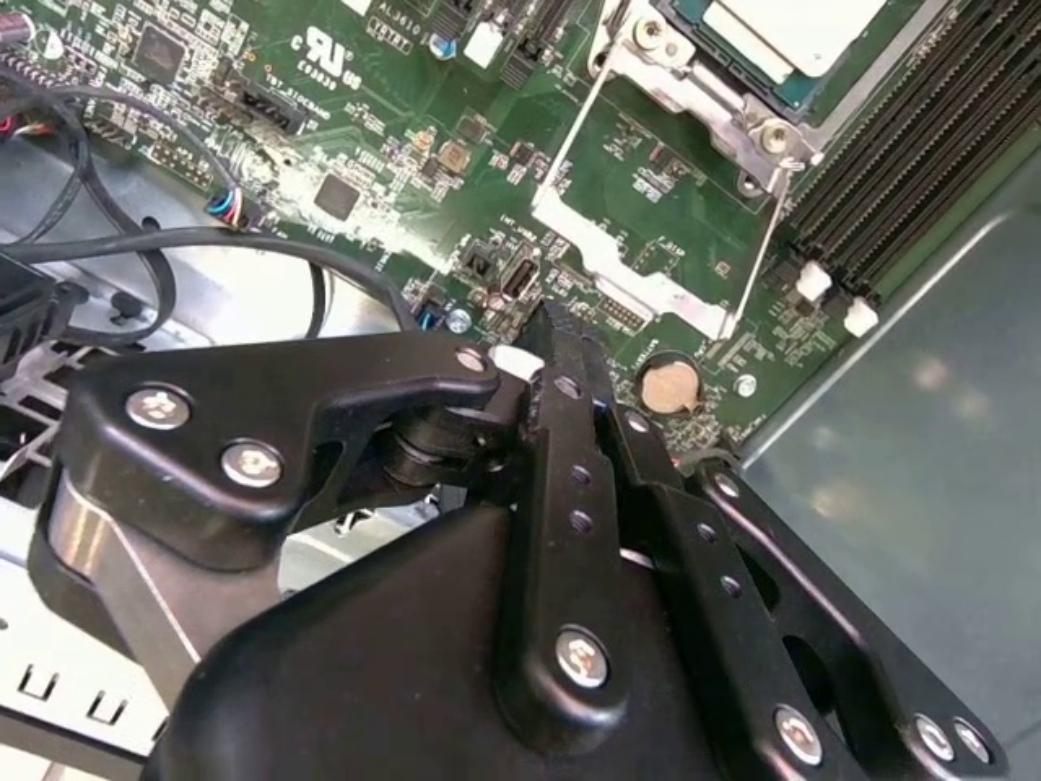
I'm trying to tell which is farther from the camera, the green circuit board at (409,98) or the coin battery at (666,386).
The coin battery
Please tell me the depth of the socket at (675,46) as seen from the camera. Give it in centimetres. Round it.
17 cm
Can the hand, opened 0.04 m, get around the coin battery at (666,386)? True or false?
True
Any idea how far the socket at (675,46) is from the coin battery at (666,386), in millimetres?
102 mm
